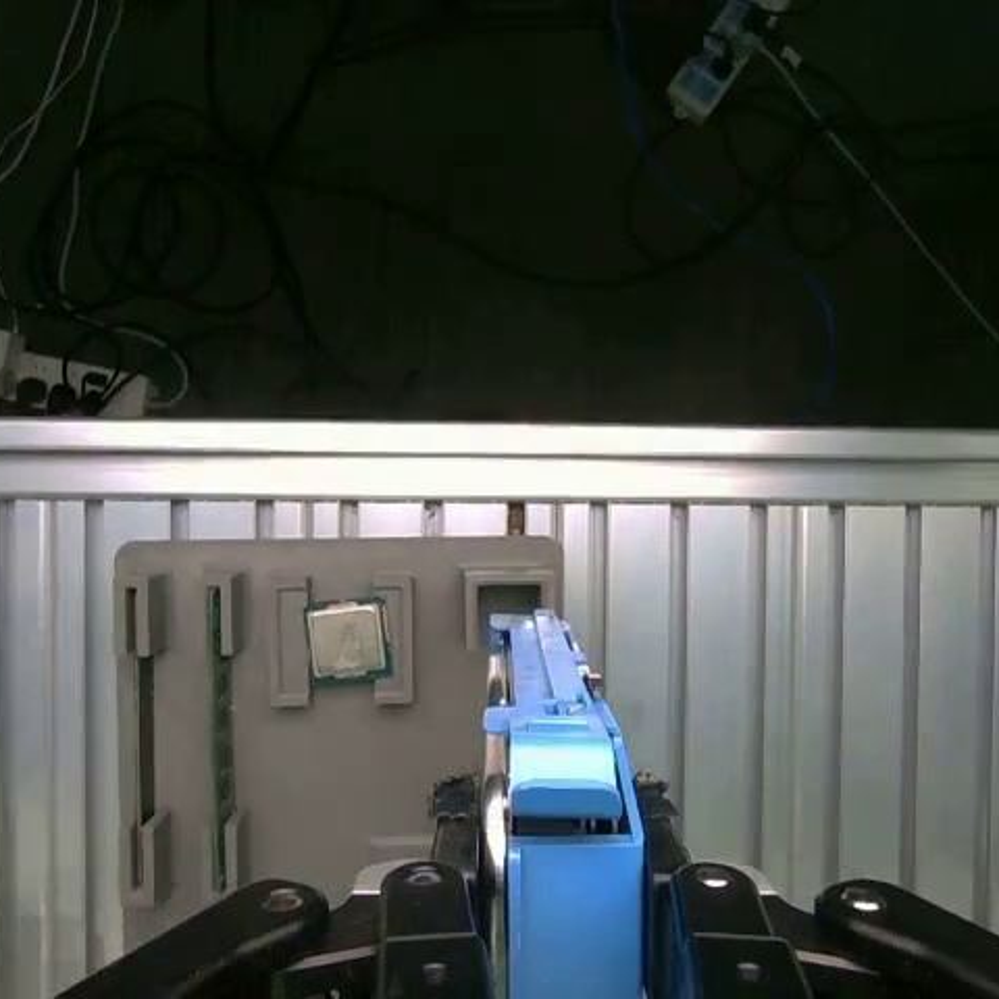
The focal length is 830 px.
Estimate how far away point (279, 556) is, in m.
0.382
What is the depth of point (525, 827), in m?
0.132
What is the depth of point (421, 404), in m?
1.189
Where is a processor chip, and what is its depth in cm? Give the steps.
Position in the image: (348, 629)
Opposite edges: (345, 603), (353, 679)
Size in the image = √((353 - 345)² + (679 - 603)²) = 76 px
Actual size ≈ 3.5 cm
Depth = focal length × actual size / size in the image = 830 × 3.5 / 76 = 38.2 cm
